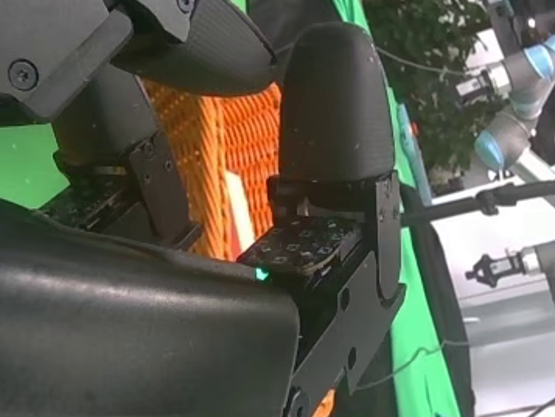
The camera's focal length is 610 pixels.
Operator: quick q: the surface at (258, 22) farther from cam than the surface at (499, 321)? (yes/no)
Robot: no
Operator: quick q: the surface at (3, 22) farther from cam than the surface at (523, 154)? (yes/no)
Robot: no
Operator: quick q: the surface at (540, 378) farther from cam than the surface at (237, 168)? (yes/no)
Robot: yes
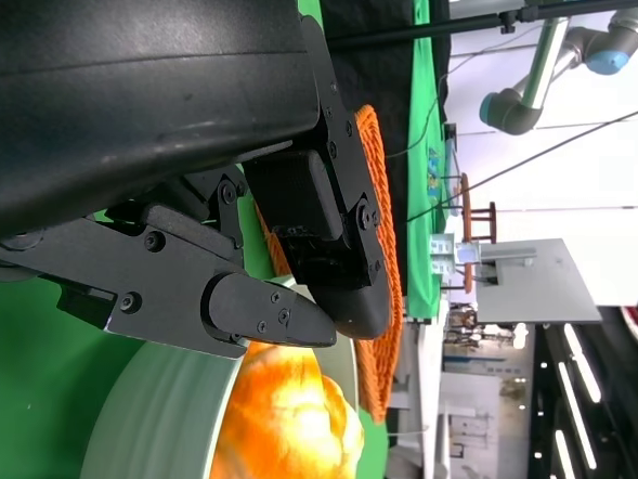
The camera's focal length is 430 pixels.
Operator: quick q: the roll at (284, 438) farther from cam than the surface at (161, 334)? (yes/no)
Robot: yes
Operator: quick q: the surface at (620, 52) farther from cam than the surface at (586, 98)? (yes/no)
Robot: no
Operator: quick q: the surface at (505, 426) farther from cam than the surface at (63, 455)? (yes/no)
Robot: yes
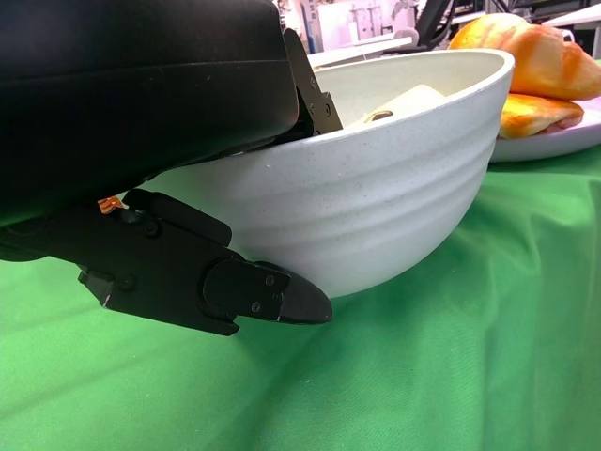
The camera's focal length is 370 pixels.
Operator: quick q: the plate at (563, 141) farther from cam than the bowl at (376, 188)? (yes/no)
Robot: yes
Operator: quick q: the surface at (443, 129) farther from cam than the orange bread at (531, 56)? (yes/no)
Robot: no
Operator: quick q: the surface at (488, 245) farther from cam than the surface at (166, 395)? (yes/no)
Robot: yes
